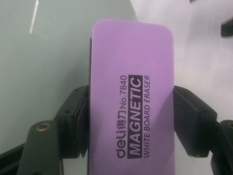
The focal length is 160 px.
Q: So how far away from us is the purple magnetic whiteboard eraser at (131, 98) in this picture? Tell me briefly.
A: About 7.9 centimetres from the camera.
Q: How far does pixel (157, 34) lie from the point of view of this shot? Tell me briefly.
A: Maybe 8.6 centimetres.
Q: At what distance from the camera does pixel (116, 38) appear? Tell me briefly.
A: 8.1 centimetres.
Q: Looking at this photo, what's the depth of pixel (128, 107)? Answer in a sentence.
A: It's roughly 7.8 centimetres from the lens.
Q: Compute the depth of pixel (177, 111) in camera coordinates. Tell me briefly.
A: About 8.3 centimetres.
